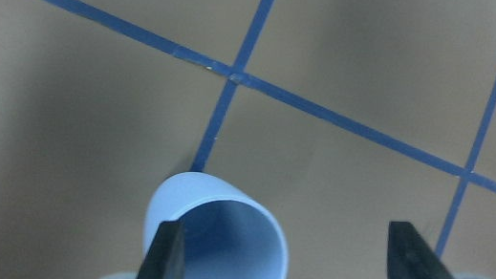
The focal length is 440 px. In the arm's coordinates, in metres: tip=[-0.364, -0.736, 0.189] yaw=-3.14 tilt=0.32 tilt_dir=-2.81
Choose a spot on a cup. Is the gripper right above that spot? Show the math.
Cup: at (237, 254)
Spot straight below the gripper: (193, 156)
Offset right in the picture ≈ 0.020 m
Offset up in the picture ≈ -0.060 m
Picture right, in the arm's axes = (cos(yaw), sin(yaw)) = (cos(-3.14), sin(-3.14)) = (-1.000, -0.002)
Picture up, in the arm's axes = (-sin(yaw), cos(yaw)) = (0.002, -1.000)
Move = offset right · picture right + offset up · picture up = 0.020 · (-1.000, -0.002) + (-0.060) · (0.002, -1.000) = (-0.020, 0.060) m
Target = tip + move = (-0.364, -0.736) + (-0.020, 0.060) = (-0.384, -0.676) m
Distance to move = √((-0.020)² + 0.060²) = 0.063 m
Lined up (within 0.02 m)? 0.063 ≥ 0.02, so no
